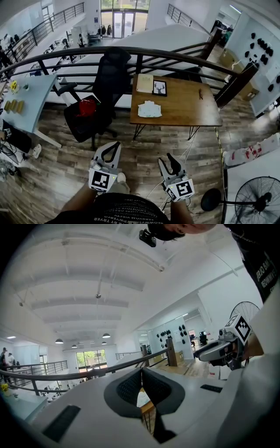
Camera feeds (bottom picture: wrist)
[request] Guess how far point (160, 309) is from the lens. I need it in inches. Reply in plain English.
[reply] Seen from the camera, point (160, 309) lies at a depth of 76.4 inches.
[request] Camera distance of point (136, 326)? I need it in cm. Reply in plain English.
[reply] Point (136, 326) has a depth from the camera of 317.8 centimetres.
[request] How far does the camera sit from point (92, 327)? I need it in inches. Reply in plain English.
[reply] In this image, the depth of point (92, 327) is roughly 184.4 inches.
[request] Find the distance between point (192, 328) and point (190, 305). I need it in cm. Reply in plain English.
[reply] As the crow flies, point (192, 328) to point (190, 305) is 459.6 centimetres.
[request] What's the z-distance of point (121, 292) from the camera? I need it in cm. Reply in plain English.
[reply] In camera coordinates, point (121, 292) has a depth of 265.2 centimetres.
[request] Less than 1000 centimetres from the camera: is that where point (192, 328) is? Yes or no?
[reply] Yes
